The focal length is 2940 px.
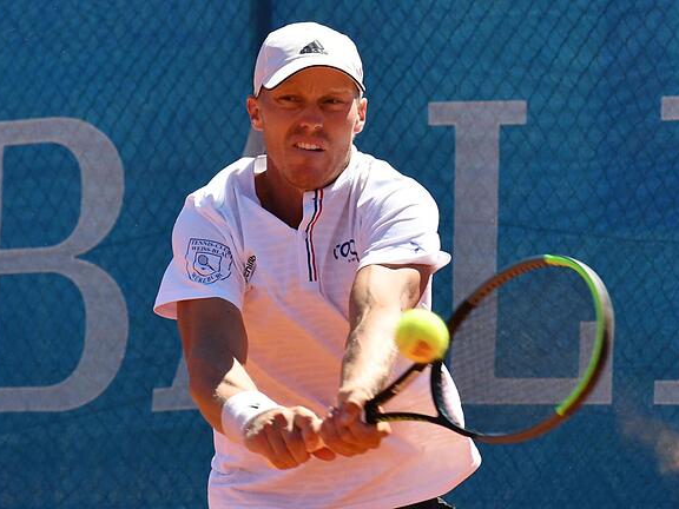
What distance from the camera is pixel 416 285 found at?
600 cm

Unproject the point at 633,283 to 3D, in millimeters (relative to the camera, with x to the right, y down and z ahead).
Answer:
(1037, 102, 10360)

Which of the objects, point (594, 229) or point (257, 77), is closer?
point (257, 77)

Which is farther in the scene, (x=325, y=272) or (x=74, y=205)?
(x=74, y=205)

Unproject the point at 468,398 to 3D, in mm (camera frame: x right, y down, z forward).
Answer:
(451, 505, 10278)

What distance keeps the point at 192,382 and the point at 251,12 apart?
546cm

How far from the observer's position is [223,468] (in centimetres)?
622

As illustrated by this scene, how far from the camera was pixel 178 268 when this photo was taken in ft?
20.3

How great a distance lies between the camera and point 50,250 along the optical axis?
1147 centimetres

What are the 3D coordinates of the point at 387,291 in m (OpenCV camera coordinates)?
(0.09, 0.07, 5.75)

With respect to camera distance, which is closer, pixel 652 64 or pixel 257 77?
pixel 257 77

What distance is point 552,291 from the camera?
34.3ft

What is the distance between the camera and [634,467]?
33.5ft

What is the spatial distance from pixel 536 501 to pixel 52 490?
6.45 feet

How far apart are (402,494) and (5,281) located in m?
5.67

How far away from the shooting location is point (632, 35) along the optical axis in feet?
34.8

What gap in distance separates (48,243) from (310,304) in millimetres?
5484

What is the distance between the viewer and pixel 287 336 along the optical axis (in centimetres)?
616

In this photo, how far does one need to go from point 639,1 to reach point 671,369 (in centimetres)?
136

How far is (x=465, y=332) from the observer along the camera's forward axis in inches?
387

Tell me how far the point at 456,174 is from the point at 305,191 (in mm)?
4632
